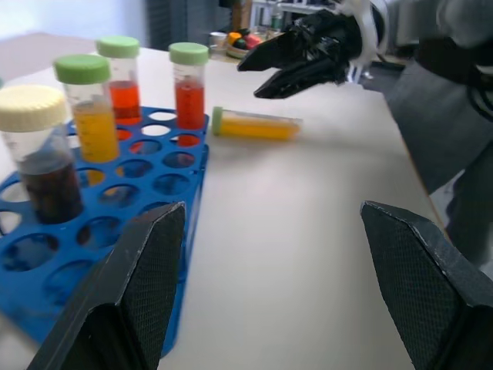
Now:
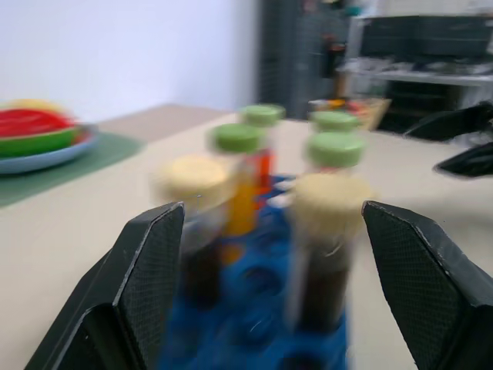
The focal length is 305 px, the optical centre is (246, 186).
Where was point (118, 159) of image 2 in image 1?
out of view
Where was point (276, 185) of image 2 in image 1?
[146, 116]
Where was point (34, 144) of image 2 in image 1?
out of view
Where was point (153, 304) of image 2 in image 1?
on the gripper
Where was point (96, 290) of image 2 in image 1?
on the gripper
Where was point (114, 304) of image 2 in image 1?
on the gripper
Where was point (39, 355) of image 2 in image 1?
on the gripper
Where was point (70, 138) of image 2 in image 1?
out of view
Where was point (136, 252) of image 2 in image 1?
on the gripper
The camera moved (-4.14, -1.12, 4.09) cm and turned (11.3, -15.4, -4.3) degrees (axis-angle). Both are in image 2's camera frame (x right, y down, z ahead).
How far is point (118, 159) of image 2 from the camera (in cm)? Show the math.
Same point in image 1: out of view, so can't triangulate
Depth ≈ 47.9 cm
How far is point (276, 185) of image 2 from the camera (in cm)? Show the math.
Same point in image 1: (146, 116)
Lens distortion: small
Corrected for the turn = (146, 116) rotated by (-11.3, 15.4, 4.3) degrees = (236, 176)
Parallax in x = 236 − 276 = -40 px
Pixels from centre = 236 − 246 = -10 px
Depth = (focal length × move right − pixels from centre × move ahead) / parallax = (305 × (-4.14) − (-10) × 4.09) / (-40) = (-1262.7 − (-40.9)) / (-40) = -1221.8 / (-40) = 30.5 cm
